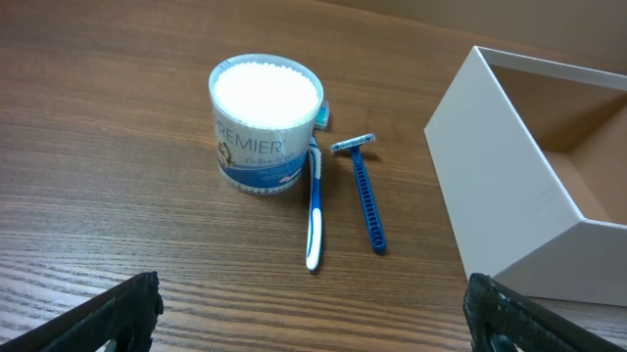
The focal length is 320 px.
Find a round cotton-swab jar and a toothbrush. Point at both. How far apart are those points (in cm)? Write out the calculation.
Round cotton-swab jar: pixel (266, 92), depth ≈ 22.0 cm
Toothbrush: pixel (314, 233), depth ≈ 23.3 cm
Offset across the image ≈ 10.5 cm
Depth offset = 23.3 - 22.0 = 1.3 cm
Total distance = sqrt(offset across the image^2 + depth offset^2) = sqrt(10.5^2 + 1.3^2) = 10.6 cm
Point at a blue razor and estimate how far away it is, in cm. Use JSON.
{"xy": [351, 145], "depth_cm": 29.7}
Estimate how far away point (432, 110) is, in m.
0.39
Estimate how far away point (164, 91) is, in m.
0.32
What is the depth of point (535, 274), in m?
0.21
